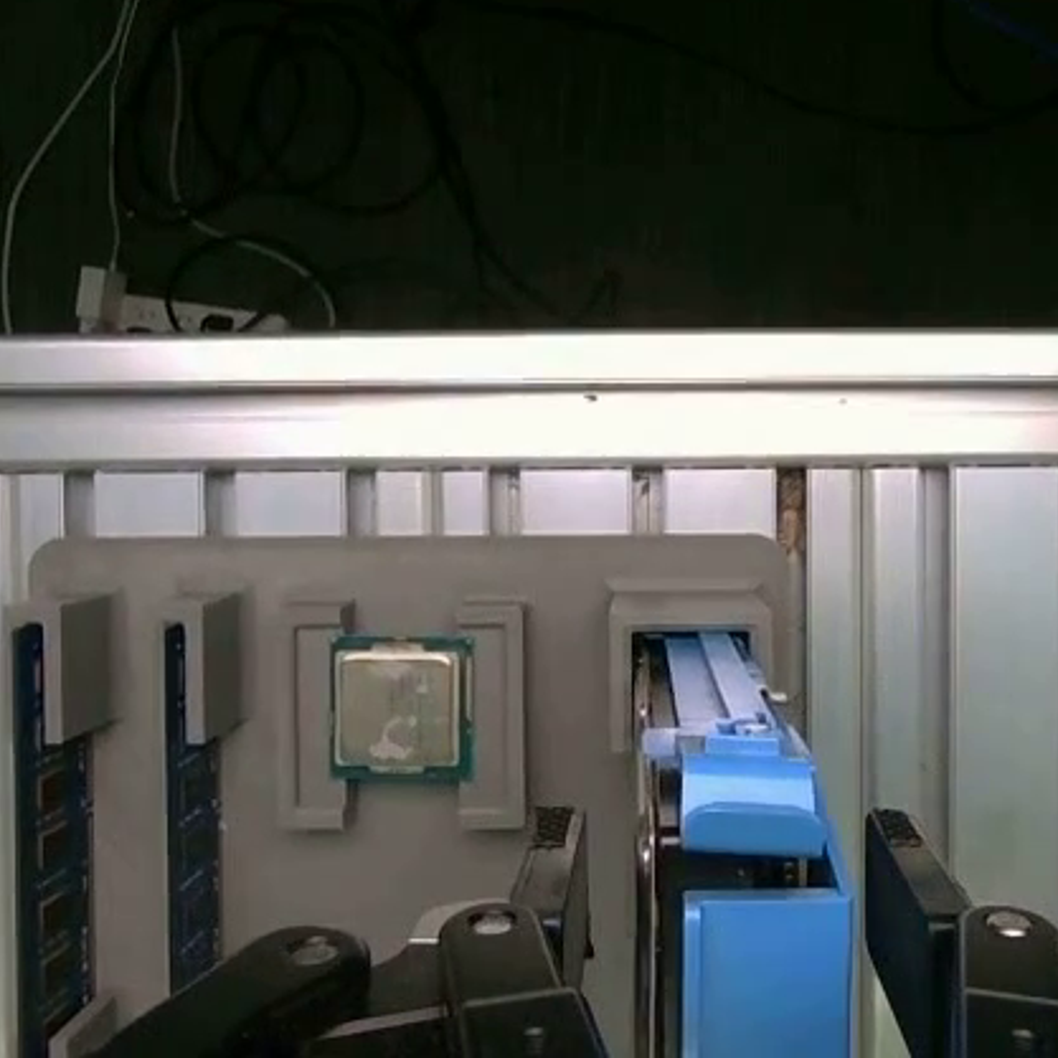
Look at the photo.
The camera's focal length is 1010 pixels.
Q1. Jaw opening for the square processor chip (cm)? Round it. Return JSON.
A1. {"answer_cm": 4}

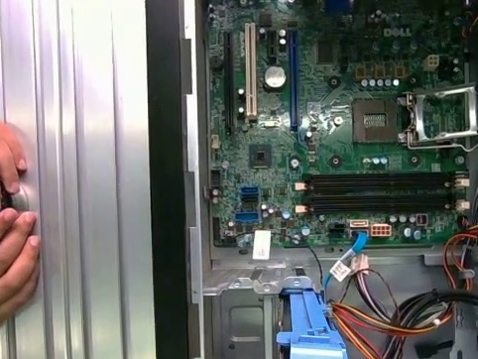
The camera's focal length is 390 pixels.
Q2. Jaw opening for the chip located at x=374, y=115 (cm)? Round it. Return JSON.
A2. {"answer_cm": 4}

